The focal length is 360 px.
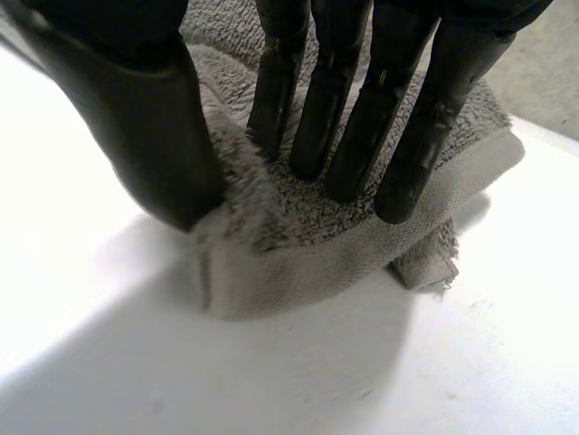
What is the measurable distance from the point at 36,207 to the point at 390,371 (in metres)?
0.113

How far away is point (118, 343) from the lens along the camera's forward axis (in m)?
0.081

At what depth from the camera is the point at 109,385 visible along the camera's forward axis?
0.075 metres

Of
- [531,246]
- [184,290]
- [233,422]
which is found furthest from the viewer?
[531,246]

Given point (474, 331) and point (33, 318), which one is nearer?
point (33, 318)

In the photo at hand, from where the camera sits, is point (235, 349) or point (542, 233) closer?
point (235, 349)

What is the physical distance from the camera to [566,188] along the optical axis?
270mm

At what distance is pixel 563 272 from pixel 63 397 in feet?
0.636

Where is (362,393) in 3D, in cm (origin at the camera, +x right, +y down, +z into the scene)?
(1.8, 4.2, 8.4)

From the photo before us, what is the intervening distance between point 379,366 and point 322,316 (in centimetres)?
1.9

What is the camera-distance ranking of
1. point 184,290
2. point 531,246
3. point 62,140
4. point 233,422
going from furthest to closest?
point 531,246 > point 62,140 > point 184,290 > point 233,422

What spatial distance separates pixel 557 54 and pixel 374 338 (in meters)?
0.608

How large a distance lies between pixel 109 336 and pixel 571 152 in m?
0.549

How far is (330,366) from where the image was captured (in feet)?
0.287

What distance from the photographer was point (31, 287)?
0.087 meters

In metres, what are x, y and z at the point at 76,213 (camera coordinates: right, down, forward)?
(-0.065, 0.000, 0.110)

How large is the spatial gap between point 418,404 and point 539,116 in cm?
61.2

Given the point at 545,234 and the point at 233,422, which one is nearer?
the point at 233,422

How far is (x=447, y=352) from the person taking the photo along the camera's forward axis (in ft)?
0.332

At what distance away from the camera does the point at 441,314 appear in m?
0.112

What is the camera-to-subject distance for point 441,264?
0.418 feet

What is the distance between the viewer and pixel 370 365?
0.090 metres

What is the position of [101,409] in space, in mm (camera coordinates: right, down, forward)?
(-37, 39, 71)
